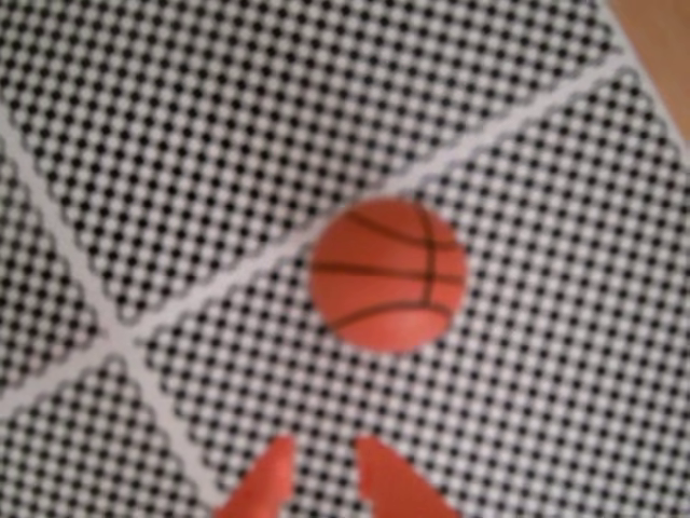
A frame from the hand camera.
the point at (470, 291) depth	0.18 meters
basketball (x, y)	(387, 273)
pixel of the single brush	Not in this picture
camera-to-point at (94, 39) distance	0.17 meters
